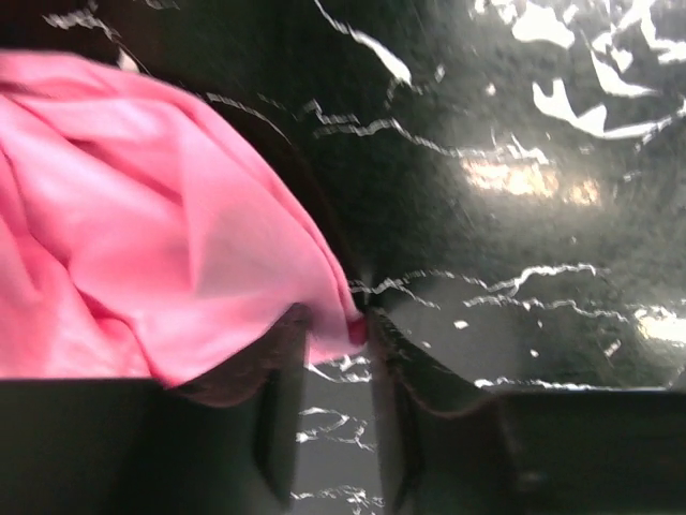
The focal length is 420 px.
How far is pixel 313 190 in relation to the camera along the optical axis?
5.13 inches

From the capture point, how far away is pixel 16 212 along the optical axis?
0.132m

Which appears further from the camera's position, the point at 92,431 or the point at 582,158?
the point at 582,158

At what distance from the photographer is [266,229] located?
129 millimetres

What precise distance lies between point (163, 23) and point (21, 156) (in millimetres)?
59

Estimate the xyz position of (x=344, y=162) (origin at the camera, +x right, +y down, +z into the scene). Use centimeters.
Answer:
(0.0, -2.9, 12.5)

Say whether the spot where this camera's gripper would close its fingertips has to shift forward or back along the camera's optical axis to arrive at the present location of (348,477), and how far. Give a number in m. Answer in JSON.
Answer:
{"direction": "forward", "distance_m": 0.055}

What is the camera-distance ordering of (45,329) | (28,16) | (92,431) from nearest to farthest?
1. (92,431)
2. (28,16)
3. (45,329)

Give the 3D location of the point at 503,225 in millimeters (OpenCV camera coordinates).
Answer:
(49, -11, 129)

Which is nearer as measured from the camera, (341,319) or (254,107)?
(254,107)

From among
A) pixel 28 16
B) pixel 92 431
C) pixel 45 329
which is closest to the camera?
pixel 92 431

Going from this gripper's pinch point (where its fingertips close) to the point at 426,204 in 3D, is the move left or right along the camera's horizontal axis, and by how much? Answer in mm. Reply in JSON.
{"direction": "right", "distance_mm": 27}

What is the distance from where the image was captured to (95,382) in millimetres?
34

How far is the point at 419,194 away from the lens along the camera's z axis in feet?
0.417

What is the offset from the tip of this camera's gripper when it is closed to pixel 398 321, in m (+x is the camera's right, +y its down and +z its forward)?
(0.021, 0.002, 0.003)

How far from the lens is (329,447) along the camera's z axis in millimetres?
194

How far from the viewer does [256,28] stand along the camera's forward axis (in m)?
0.109

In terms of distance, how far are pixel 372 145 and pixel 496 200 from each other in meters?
0.041

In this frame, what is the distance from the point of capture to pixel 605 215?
0.406 feet

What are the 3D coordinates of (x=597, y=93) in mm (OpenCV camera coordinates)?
(66, -44, 108)

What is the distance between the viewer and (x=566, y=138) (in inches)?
4.50

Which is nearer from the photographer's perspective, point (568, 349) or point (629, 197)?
point (629, 197)

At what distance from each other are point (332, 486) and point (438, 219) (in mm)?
153

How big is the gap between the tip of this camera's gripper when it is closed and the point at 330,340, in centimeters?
0.9

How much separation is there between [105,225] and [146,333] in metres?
0.043

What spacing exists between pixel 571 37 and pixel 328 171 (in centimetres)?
7.2

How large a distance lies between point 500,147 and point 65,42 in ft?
0.412
